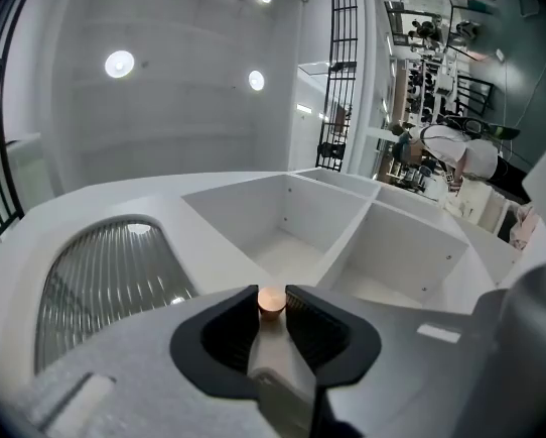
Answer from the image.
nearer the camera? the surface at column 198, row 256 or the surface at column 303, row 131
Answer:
surface at column 198, row 256
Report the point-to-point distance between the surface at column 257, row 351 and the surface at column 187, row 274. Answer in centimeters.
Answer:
9.1
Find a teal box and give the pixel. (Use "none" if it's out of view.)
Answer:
none
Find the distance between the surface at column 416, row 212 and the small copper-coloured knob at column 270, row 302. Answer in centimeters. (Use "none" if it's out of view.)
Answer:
73.8
